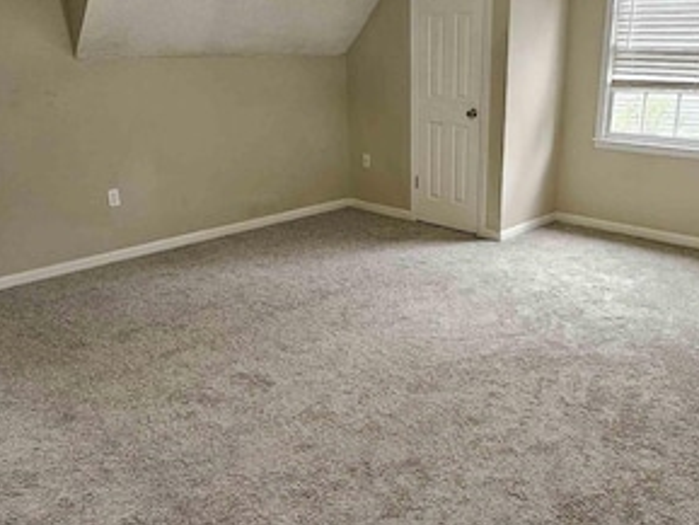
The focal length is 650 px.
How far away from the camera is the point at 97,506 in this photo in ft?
6.87

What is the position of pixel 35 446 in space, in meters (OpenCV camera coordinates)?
(-1.10, 0.66, 2.44)

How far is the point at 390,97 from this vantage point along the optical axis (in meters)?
5.17

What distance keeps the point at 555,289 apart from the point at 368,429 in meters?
1.73

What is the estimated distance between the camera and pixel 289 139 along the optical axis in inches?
206

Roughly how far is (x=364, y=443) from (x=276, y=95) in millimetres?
3435

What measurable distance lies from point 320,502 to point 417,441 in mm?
439

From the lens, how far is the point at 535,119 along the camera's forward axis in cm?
454

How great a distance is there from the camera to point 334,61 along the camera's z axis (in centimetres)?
538

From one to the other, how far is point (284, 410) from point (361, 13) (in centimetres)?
356

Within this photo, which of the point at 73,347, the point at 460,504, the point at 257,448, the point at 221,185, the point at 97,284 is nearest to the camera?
the point at 460,504

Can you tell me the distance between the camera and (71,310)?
3.69 metres

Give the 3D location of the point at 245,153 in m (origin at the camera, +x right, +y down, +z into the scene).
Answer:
(-0.74, -0.81, 5.00)

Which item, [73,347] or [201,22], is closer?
[73,347]

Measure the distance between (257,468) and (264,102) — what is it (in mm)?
3410

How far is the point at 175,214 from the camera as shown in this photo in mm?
4767

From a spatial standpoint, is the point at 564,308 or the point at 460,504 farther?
the point at 564,308

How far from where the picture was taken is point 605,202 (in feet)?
15.3

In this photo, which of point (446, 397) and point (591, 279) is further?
point (591, 279)

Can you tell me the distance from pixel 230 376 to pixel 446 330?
1.05m

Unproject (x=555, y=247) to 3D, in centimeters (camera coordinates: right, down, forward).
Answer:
(145, -10, 436)

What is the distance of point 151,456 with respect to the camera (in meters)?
2.33

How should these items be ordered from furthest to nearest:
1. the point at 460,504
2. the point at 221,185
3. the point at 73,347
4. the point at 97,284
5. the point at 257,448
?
the point at 221,185, the point at 97,284, the point at 73,347, the point at 257,448, the point at 460,504
